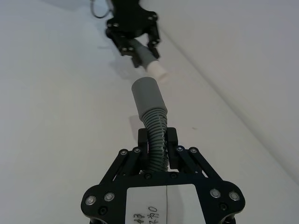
How far back from the lens is the table at pixel column 56, row 121, in cm?
Answer: Roughly 26.2 cm.
What distance is the spot at pixel column 243, row 58 from the camera at, in cm?
Answer: I'd say 43.5 cm.
Is the spot at pixel column 79, row 172 or the spot at pixel column 34, row 107 the nearer one?
Answer: Pretty sure it's the spot at pixel column 79, row 172.
